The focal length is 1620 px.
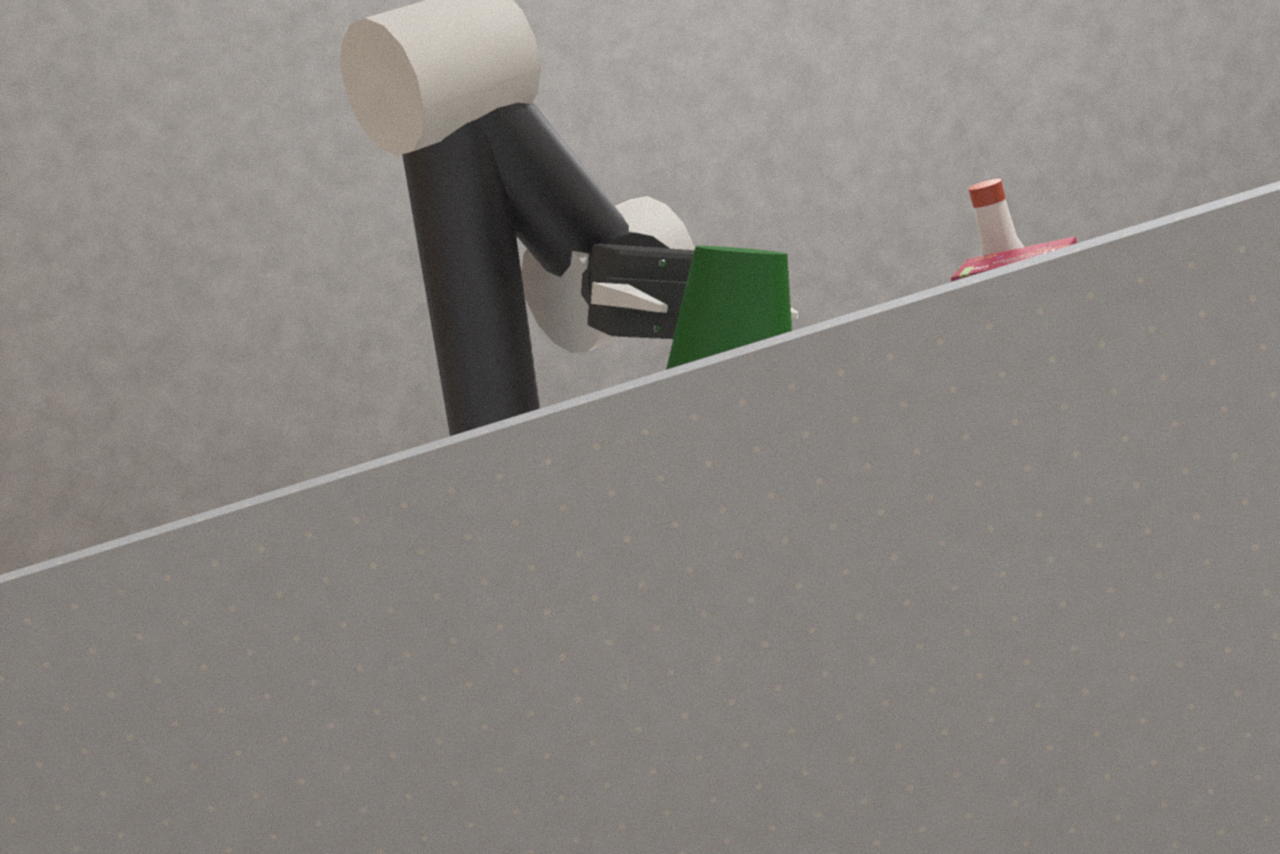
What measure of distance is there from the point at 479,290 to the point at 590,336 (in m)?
0.10

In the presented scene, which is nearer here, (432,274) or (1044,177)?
(432,274)

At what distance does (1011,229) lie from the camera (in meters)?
1.44

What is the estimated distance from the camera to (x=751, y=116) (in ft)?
14.19

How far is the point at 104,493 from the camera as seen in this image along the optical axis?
4282mm

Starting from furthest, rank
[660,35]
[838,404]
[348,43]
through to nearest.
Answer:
[660,35] > [348,43] > [838,404]

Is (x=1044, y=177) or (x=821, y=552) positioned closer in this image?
(x=821, y=552)

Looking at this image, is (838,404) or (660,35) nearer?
(838,404)

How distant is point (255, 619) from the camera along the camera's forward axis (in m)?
0.93

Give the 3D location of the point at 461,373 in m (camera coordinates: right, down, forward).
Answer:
(-0.133, -0.040, 1.206)

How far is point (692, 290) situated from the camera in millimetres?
977

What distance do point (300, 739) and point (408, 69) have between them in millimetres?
440

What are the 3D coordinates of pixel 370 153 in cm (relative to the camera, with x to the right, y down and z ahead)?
(-70.1, -71.1, 420.0)

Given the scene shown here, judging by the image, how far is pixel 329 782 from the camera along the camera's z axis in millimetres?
951

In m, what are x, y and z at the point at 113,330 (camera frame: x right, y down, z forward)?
(-1.368, -0.251, 4.199)

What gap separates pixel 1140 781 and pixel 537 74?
0.61 m

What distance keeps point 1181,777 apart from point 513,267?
57.4 cm

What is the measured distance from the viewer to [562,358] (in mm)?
4386

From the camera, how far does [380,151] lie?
13.790 feet

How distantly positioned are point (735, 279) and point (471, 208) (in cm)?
26.3

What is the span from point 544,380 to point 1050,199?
149.3 cm

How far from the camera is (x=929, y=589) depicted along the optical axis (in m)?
0.93

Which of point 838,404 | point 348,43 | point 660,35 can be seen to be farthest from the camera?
point 660,35
